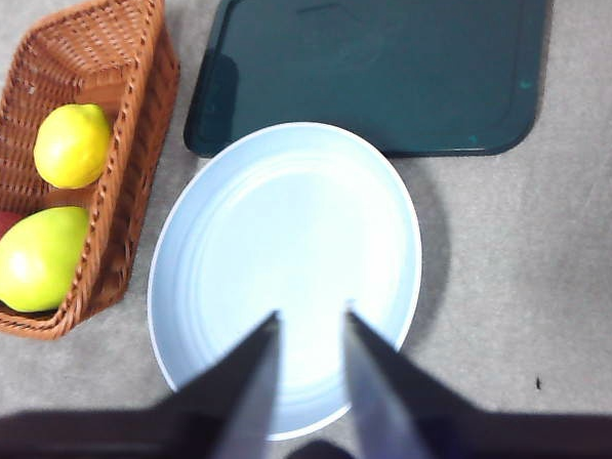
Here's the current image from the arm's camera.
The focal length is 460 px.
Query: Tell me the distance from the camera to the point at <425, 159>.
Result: Roughly 29.2 cm
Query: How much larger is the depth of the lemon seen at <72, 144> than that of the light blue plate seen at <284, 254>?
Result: Roughly 5.8 cm
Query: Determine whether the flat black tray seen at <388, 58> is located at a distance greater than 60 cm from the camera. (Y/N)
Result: N
